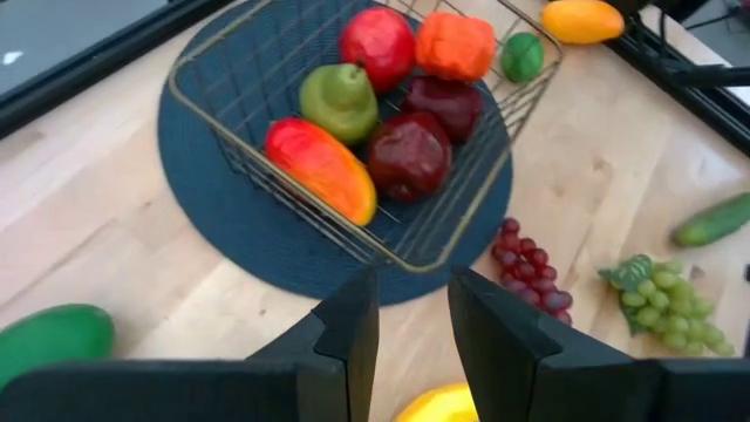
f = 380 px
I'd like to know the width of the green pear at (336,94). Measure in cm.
7.7 cm

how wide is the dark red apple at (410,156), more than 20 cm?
No

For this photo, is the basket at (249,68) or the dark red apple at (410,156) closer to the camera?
The dark red apple

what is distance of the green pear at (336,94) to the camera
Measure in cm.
32.7 cm

